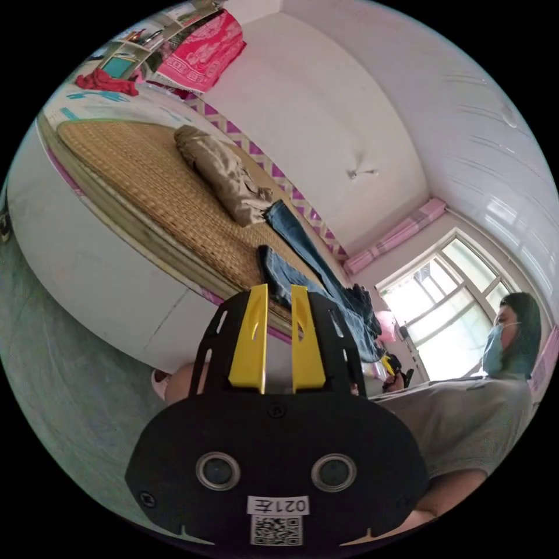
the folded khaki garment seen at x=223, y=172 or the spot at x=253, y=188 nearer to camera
the folded khaki garment seen at x=223, y=172

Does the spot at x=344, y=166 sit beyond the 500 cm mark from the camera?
no

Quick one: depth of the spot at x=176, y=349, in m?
approximately 0.356 m

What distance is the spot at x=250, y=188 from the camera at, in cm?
approximately 56.0 cm

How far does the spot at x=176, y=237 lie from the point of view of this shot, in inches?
approximately 7.9 in

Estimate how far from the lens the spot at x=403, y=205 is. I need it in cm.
approximately 244.4 cm

